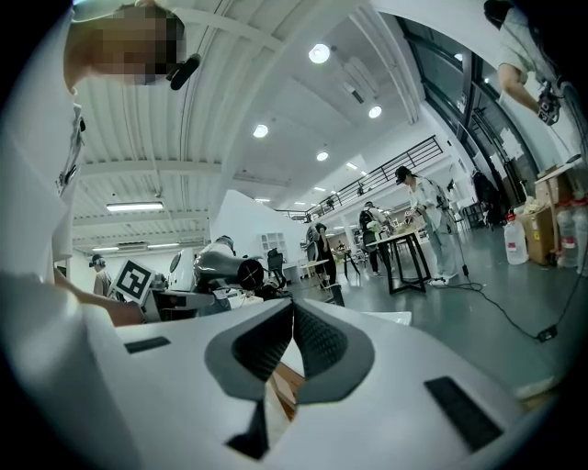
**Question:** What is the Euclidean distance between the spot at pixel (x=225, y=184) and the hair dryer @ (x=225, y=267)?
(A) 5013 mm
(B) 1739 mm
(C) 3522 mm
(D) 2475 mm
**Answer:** (D) 2475 mm

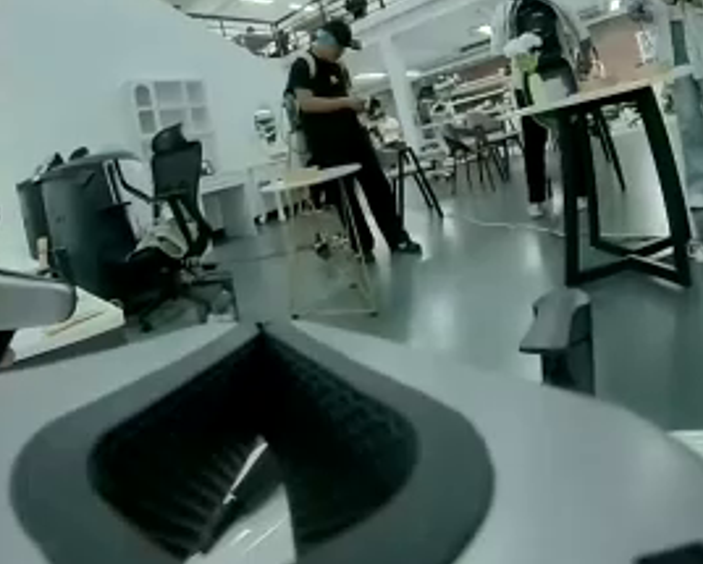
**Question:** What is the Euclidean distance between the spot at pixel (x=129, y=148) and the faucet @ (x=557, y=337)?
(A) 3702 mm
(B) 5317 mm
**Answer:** (A) 3702 mm

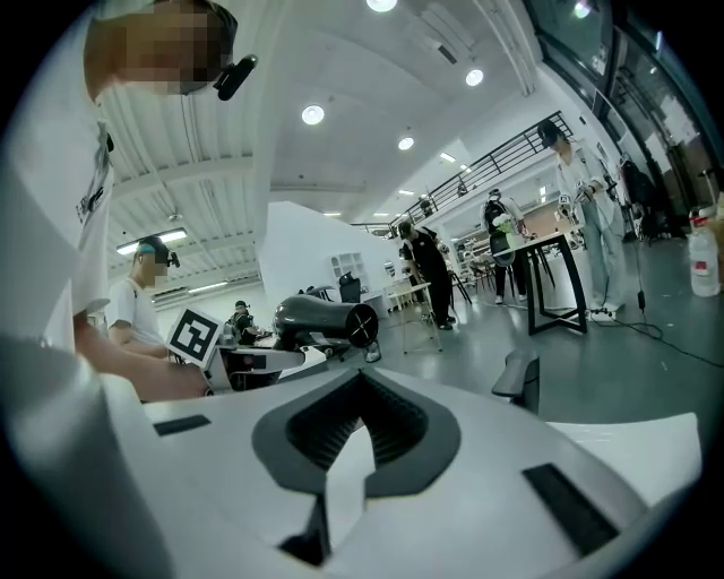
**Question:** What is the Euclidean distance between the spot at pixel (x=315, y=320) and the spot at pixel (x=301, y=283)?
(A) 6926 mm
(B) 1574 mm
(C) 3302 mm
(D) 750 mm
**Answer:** (C) 3302 mm

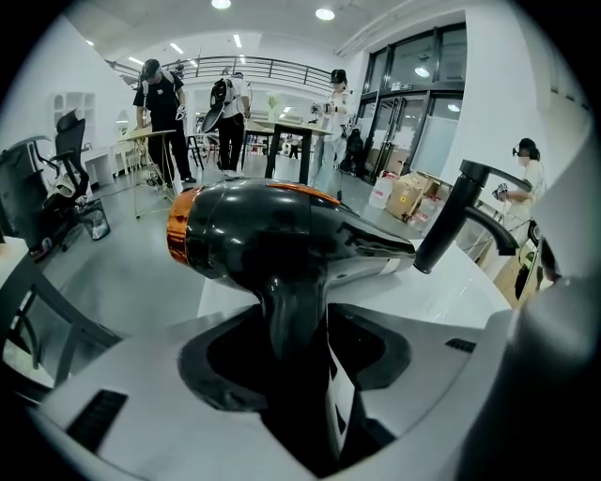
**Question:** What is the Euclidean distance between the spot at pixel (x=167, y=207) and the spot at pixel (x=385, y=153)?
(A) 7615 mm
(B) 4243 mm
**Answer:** (B) 4243 mm

